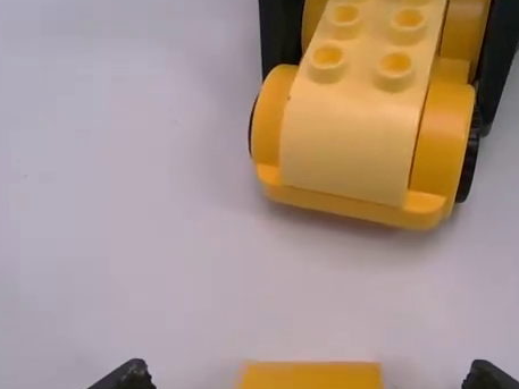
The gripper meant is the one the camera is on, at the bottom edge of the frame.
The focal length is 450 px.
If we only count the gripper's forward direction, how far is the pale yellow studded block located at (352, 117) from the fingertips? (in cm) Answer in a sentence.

Depth-wise, along the approach, the pale yellow studded block located at (352, 117) lies in front of the fingers by 3.7 cm.

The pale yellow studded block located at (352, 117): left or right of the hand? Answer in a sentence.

The side of the gripper that the pale yellow studded block located at (352, 117) is on is the right.

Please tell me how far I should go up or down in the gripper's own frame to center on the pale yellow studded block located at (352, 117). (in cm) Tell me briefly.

The gripper should go 4.9 cm up.

